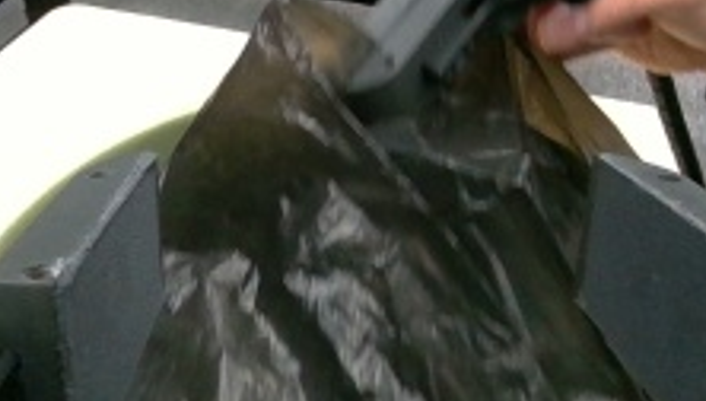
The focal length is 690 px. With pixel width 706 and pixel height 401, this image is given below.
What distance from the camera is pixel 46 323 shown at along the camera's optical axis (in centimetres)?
6.7

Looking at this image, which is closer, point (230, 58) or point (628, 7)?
point (628, 7)

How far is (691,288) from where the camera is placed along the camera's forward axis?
8.2cm

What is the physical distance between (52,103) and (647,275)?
57.5 centimetres

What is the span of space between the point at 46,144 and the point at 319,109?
16.99 inches

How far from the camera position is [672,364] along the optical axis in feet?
0.285

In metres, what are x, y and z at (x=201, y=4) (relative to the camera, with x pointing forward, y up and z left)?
(1.816, 0.530, 0.410)

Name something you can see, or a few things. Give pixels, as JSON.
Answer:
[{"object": "bag", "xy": [354, 345]}]

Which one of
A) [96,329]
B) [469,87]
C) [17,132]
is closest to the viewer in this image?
[96,329]

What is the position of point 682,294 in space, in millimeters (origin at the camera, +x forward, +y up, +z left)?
(84, -11, -38)

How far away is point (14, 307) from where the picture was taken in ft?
0.217

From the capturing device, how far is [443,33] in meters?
0.172

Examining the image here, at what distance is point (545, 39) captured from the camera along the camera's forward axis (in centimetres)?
19.9

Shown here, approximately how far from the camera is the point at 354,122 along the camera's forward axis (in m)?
0.176

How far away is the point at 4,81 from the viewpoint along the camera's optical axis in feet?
1.959

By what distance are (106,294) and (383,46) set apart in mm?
109

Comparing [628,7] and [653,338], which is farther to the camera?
[628,7]

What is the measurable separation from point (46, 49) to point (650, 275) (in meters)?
0.655
